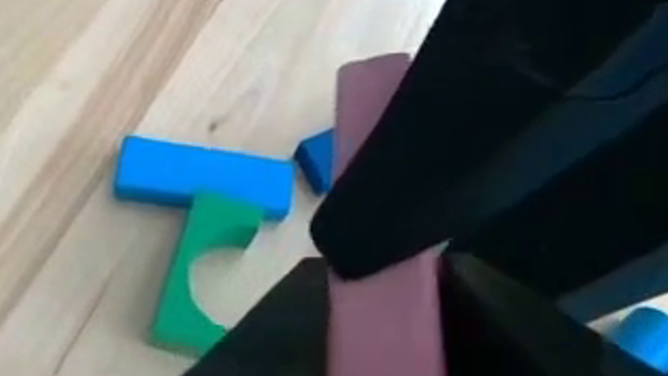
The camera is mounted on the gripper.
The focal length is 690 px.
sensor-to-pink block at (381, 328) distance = 9.1 cm
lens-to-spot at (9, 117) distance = 29.2 cm
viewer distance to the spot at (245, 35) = 34.5 cm
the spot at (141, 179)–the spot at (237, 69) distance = 8.2 cm
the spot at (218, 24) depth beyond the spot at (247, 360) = 27.1 cm
